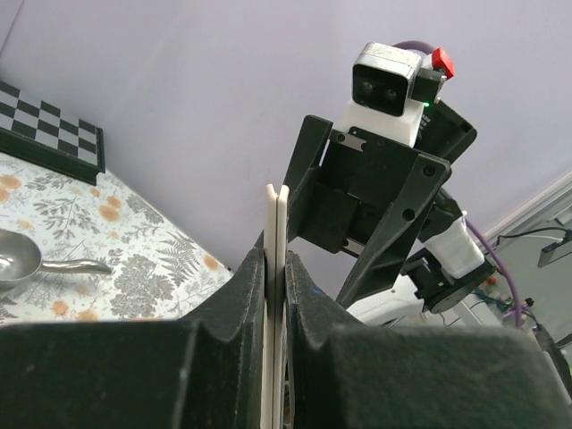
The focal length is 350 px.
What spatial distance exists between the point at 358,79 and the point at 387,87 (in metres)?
0.02

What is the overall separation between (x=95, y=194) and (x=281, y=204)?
647mm

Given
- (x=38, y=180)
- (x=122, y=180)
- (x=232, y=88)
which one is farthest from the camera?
(x=122, y=180)

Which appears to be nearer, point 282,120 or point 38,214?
point 38,214

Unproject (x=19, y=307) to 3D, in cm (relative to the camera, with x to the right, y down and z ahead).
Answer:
(-32.2, 11.2, 42.9)

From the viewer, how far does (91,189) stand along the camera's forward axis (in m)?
0.67

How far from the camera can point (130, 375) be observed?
0.03 metres

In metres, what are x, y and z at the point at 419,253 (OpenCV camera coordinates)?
(0.233, 0.059, 0.578)

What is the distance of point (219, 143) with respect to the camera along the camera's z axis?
0.76m

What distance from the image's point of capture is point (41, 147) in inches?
23.68

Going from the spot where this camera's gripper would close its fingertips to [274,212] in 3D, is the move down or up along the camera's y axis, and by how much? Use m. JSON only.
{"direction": "up", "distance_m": 0.020}

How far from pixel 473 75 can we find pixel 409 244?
1.911ft

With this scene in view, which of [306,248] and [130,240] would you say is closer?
[130,240]

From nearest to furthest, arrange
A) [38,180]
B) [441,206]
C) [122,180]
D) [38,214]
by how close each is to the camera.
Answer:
[441,206], [38,214], [38,180], [122,180]

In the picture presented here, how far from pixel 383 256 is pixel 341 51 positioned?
1.837ft

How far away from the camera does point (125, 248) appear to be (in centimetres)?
63.1

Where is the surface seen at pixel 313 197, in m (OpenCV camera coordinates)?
(0.028, -0.016, 0.288)

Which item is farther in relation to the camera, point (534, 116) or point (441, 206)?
point (534, 116)

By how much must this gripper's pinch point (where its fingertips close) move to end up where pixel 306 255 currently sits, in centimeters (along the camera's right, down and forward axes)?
(6.8, 7.4, 71.2)

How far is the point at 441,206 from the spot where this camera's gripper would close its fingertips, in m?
0.28

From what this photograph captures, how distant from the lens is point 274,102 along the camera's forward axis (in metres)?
0.72

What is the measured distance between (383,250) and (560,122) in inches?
27.77

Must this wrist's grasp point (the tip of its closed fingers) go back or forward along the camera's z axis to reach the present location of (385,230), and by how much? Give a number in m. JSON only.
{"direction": "forward", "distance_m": 0.081}

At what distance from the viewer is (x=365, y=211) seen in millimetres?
278

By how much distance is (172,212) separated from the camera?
32.68 inches

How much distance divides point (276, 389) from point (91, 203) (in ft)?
2.00

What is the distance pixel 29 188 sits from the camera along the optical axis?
56.7cm
